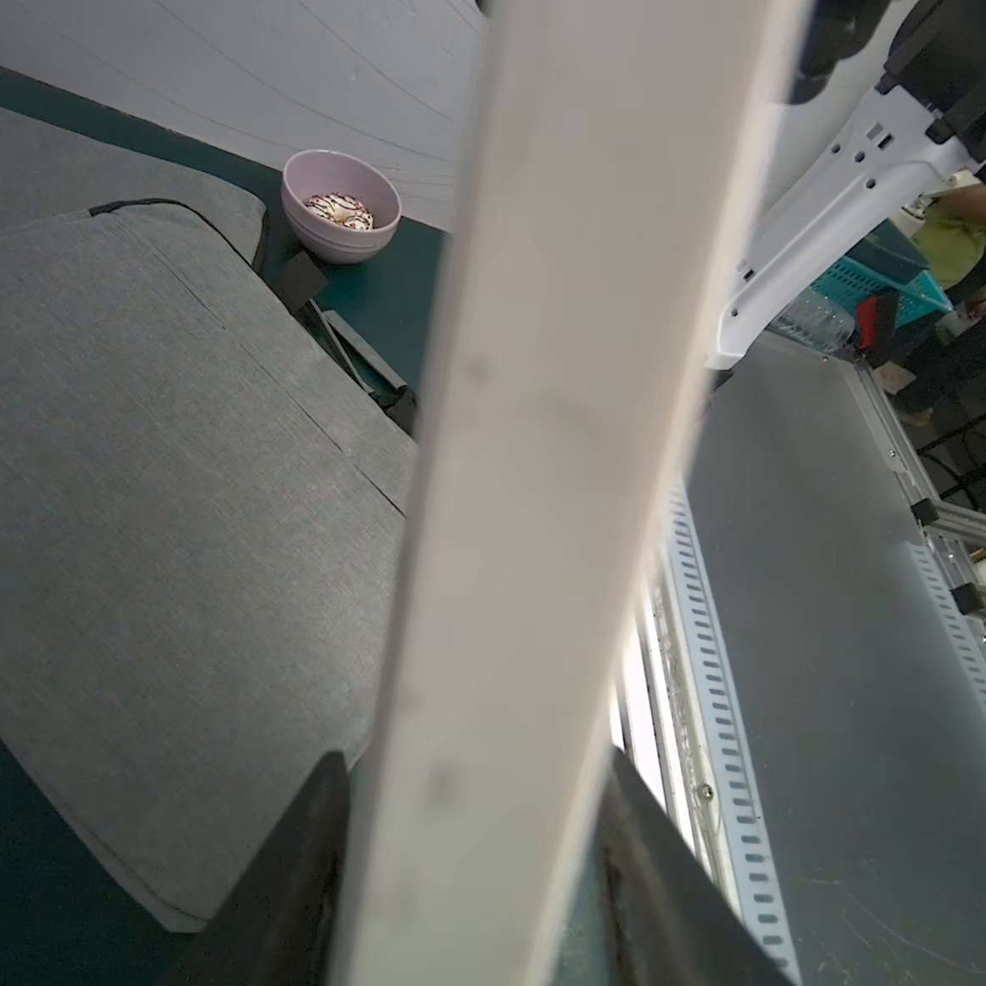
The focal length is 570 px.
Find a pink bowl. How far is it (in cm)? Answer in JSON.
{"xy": [320, 172], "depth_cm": 56.4}
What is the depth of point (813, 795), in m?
0.473
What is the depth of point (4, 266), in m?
0.363
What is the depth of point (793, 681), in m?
0.528
